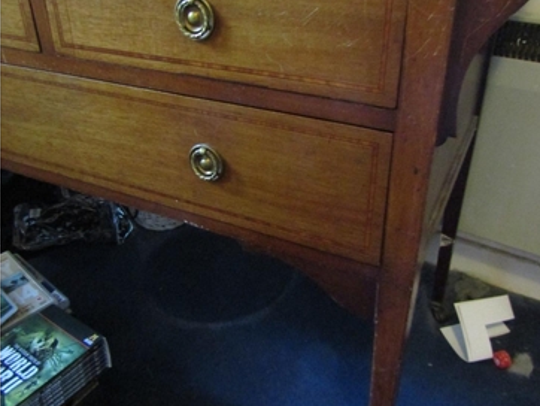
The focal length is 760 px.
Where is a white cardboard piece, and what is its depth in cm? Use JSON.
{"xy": [478, 327], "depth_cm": 128.1}
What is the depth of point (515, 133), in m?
1.246
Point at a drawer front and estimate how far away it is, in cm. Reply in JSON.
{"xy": [246, 141], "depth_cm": 81.2}
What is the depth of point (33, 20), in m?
0.877
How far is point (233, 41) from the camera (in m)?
0.770
